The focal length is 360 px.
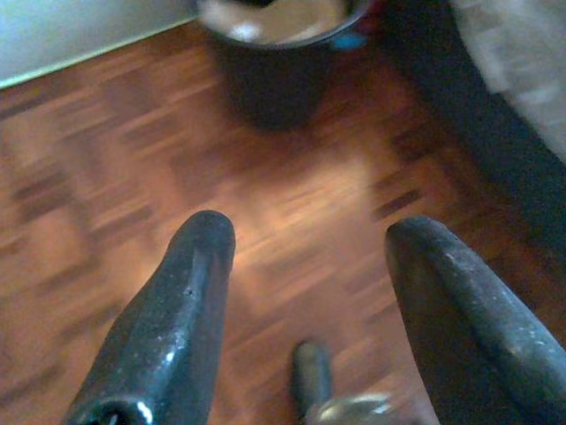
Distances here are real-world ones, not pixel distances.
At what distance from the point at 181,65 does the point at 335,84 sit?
364mm

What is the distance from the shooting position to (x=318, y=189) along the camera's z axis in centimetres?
74.9

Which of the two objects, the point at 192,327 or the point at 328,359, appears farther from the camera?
the point at 328,359

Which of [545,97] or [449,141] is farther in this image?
[449,141]

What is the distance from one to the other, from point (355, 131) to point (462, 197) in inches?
10.77

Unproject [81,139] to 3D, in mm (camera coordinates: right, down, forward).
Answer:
(-432, -156, 765)

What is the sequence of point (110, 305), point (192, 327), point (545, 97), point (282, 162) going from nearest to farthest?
point (192, 327) → point (545, 97) → point (110, 305) → point (282, 162)

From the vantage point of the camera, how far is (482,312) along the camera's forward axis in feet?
0.201

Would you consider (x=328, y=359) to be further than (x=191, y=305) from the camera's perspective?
Yes

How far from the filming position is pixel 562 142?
1.772 ft

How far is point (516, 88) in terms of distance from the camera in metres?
0.555

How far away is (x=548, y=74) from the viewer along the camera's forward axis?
0.505 m

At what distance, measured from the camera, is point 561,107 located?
51.3cm

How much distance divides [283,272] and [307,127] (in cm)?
33.3

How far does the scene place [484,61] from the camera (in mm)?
577

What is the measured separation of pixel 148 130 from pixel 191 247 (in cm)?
77.6

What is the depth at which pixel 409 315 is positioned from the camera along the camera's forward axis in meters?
0.090

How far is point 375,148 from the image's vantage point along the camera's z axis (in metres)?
0.790

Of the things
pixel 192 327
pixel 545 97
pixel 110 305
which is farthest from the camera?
pixel 110 305

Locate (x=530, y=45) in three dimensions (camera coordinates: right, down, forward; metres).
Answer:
(0.355, -0.238, 0.504)

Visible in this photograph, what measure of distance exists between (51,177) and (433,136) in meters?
0.832

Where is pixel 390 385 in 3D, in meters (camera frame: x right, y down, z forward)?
(0.186, 0.300, 0.612)

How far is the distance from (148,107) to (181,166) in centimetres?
16.6
